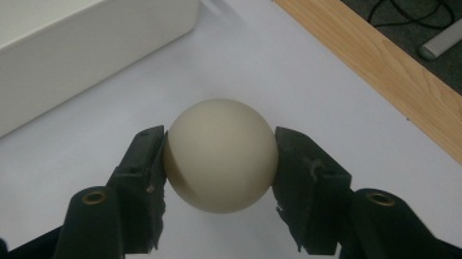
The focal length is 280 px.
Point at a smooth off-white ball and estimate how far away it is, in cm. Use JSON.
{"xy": [220, 147], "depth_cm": 9.0}
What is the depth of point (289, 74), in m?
0.299
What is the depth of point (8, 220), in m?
0.230
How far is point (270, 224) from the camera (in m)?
0.237
